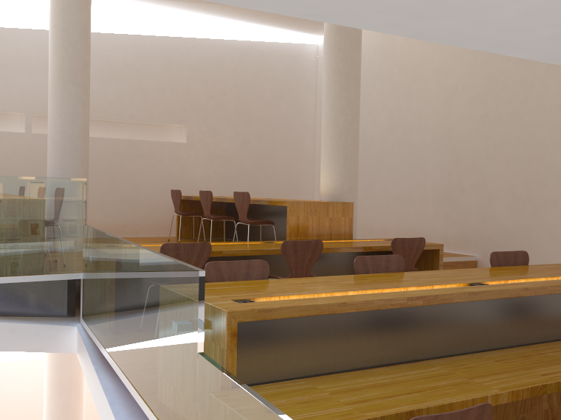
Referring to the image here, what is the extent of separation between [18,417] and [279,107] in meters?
5.77

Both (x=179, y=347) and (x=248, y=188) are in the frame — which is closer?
(x=179, y=347)

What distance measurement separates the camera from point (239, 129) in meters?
10.1

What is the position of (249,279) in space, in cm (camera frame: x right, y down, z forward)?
(-17, 39, 363)

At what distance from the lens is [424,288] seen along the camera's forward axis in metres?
3.39

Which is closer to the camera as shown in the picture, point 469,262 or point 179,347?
point 179,347

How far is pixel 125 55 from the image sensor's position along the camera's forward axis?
9.20m

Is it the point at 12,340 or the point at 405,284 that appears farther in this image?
the point at 12,340

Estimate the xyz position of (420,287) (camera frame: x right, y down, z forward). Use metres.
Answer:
(0.73, 0.40, 3.38)

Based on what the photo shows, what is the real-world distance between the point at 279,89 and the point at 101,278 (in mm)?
6392

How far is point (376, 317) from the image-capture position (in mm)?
2963

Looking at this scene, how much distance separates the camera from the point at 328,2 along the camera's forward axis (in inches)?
20.5

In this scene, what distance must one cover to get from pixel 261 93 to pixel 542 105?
4.67 metres

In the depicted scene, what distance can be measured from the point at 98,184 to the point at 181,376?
22.2ft

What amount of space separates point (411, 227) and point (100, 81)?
466 cm

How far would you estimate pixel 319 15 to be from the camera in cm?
56

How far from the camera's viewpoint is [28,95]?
8.62 m

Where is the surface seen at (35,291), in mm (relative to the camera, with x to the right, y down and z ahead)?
(-2006, 670, 5464)

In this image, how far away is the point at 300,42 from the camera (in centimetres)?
1067

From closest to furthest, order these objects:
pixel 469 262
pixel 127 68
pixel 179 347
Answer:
1. pixel 179 347
2. pixel 469 262
3. pixel 127 68

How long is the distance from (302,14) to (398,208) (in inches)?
333

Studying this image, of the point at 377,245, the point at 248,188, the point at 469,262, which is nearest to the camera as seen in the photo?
the point at 377,245

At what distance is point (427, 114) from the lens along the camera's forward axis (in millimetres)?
8350
